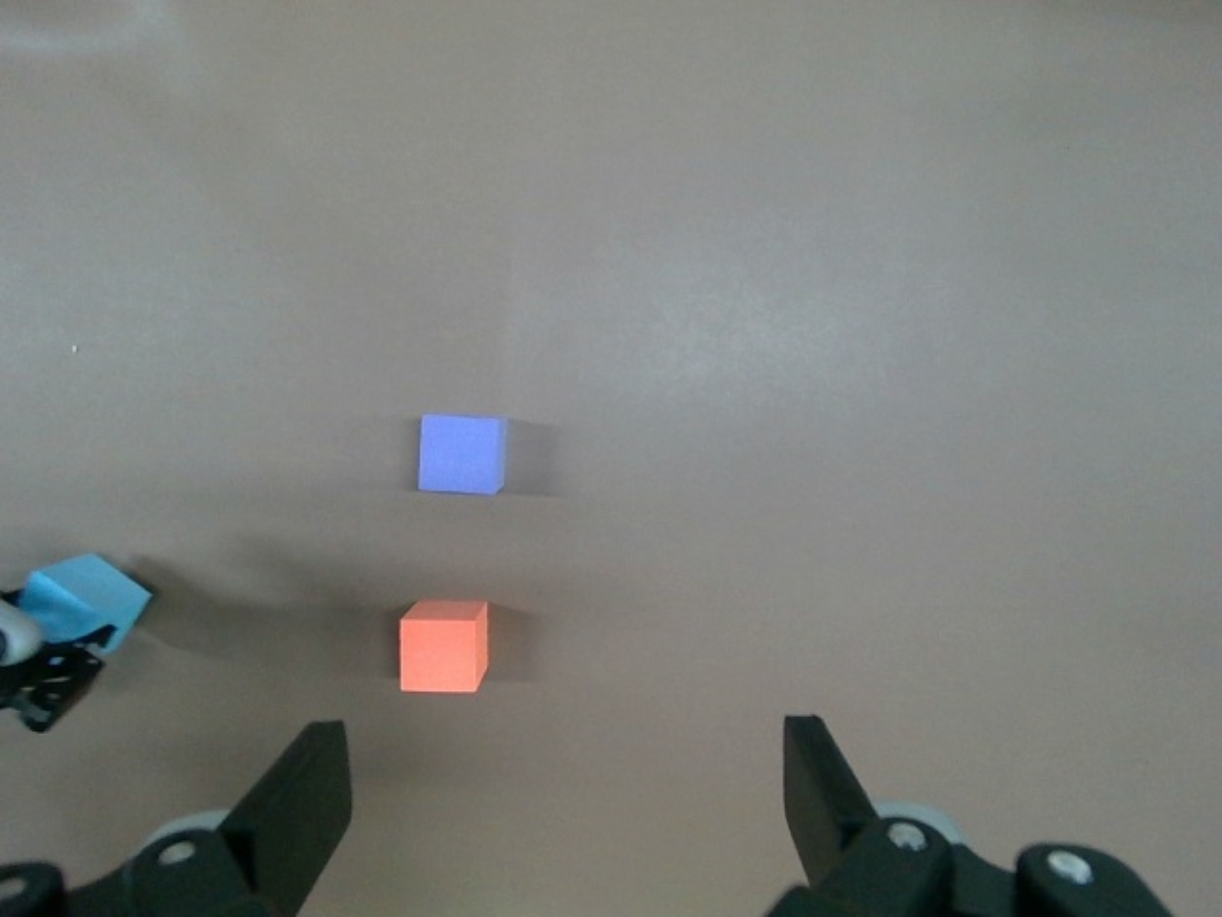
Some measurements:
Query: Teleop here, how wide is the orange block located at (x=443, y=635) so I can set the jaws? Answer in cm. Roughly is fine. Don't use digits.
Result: Seven centimetres
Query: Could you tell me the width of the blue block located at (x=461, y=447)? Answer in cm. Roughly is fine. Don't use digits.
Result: Seven centimetres
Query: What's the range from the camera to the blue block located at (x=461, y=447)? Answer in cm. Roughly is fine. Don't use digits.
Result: Fifty-eight centimetres
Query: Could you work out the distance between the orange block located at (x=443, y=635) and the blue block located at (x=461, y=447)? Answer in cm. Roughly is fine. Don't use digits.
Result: Fifteen centimetres
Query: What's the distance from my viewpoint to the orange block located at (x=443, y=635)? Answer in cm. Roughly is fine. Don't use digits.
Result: Sixty centimetres
